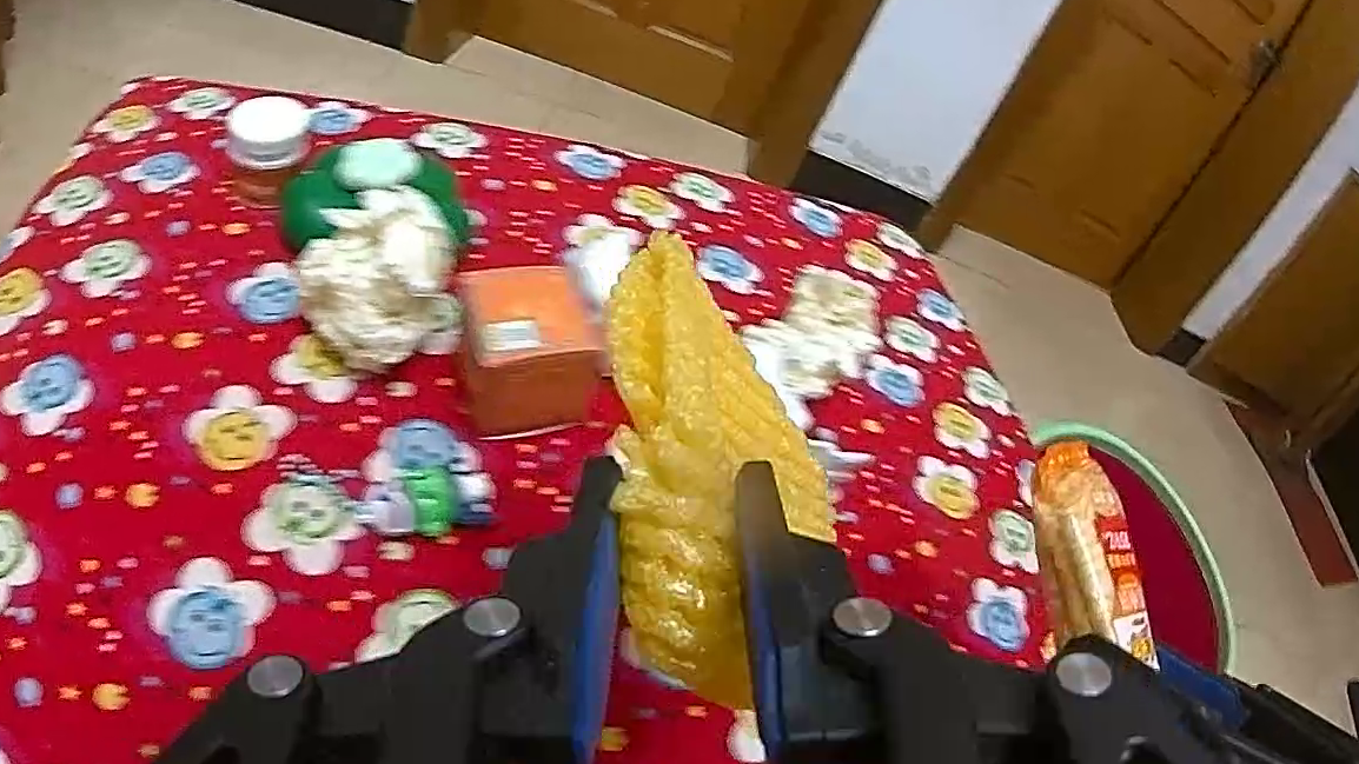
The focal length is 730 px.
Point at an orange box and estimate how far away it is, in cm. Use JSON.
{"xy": [530, 359], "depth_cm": 24.6}
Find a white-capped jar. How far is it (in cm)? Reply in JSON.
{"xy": [265, 139], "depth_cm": 28.9}
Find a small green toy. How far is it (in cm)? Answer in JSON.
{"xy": [418, 499], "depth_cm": 22.4}
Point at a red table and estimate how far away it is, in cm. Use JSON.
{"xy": [84, 480], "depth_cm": 18.1}
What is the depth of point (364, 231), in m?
0.255
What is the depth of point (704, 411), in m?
0.118
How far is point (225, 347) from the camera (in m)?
0.248
